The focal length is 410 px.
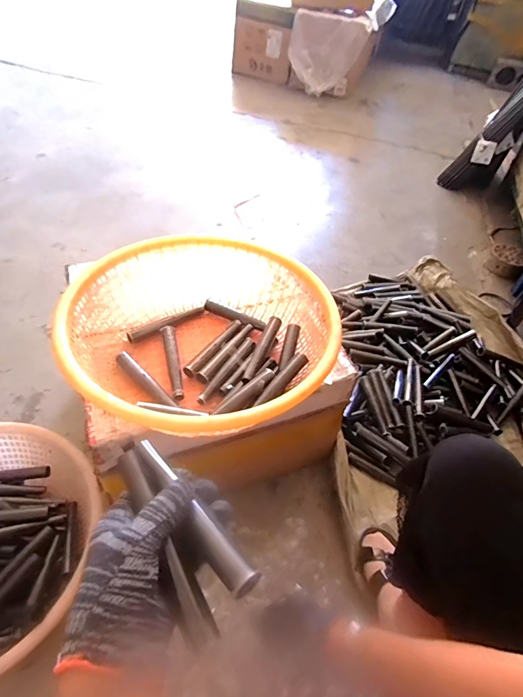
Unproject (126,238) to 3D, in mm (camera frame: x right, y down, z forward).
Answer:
(-457, -375, 1386)

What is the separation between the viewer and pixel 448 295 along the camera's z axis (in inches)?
50.86

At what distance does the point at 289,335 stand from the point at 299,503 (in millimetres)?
361

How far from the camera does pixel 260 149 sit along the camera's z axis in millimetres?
2104

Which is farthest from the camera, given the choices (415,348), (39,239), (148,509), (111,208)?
(111,208)

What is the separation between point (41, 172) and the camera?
5.537ft

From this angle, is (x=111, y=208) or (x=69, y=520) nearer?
(x=69, y=520)

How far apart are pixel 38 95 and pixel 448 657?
2667mm

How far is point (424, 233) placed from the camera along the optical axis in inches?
63.37

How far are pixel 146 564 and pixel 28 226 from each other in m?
1.39

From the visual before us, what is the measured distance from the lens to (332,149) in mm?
2053

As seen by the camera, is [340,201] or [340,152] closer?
[340,201]

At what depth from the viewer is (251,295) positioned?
77.6 cm

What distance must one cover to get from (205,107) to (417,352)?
197.1cm

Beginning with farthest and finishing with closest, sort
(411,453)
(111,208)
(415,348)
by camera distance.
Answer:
1. (111,208)
2. (415,348)
3. (411,453)

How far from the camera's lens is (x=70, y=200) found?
59.35 inches

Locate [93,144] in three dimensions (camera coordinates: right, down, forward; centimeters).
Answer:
(-81.1, -99.0, 197.7)

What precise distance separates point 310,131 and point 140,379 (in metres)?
1.86

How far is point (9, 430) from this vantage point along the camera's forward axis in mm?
750

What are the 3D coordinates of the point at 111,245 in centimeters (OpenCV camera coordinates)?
(-49.4, -34.1, 134.7)

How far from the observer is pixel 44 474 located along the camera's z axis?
78.8cm

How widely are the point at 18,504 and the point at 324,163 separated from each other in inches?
65.09

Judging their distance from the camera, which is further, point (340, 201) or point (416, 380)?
point (340, 201)
